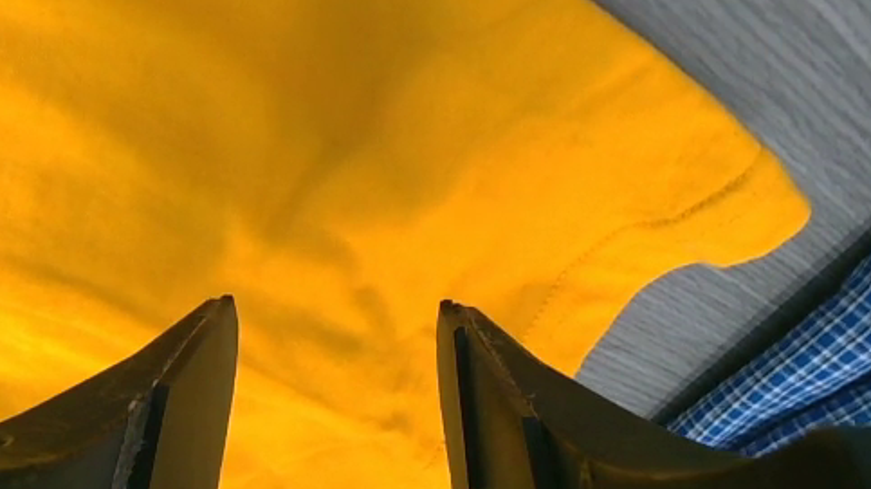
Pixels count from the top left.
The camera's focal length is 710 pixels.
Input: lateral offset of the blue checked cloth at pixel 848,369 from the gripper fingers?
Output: Right by 15.3 centimetres.
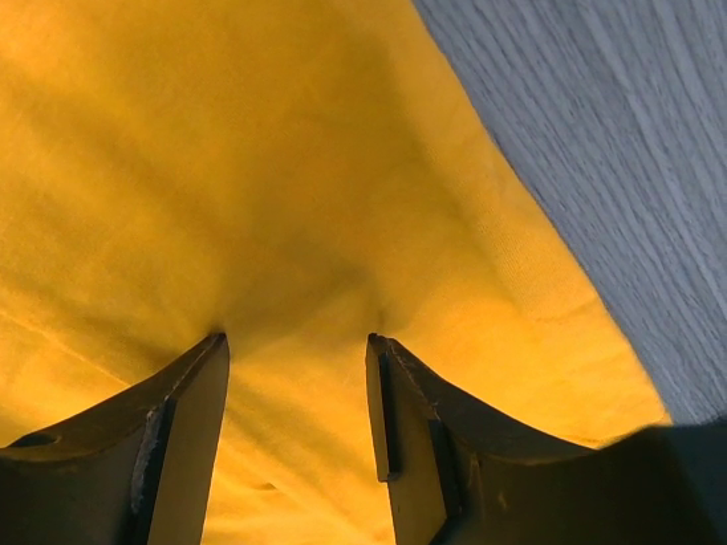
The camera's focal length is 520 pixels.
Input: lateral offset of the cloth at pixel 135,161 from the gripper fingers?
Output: Left by 3.5 centimetres.
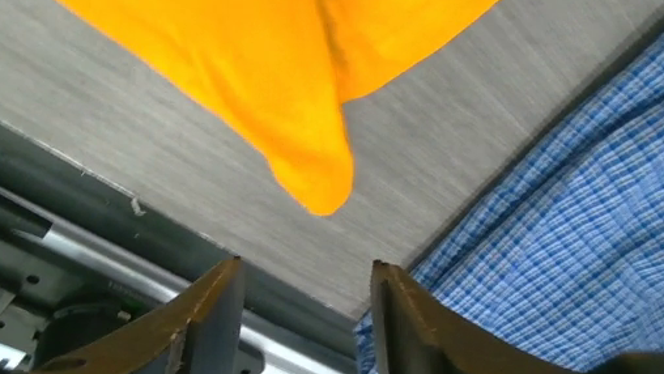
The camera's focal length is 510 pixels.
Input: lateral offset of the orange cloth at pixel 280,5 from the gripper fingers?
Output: Left by 1.4 centimetres.
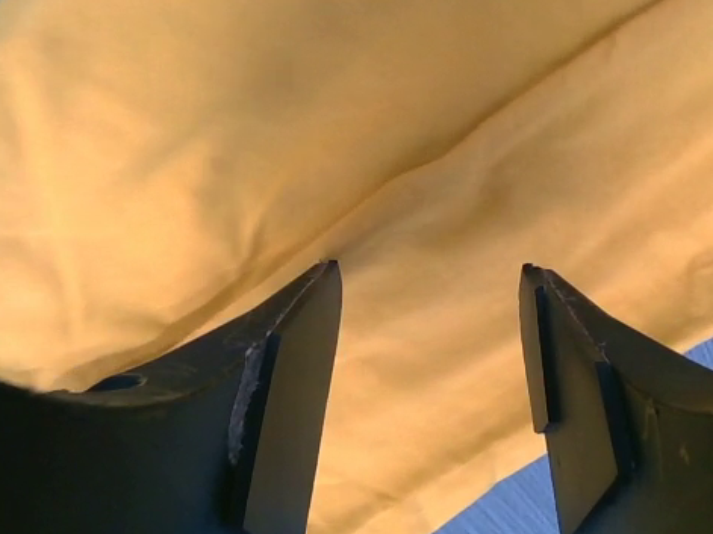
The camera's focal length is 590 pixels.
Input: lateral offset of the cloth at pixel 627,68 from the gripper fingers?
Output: Right by 5.1 centimetres.
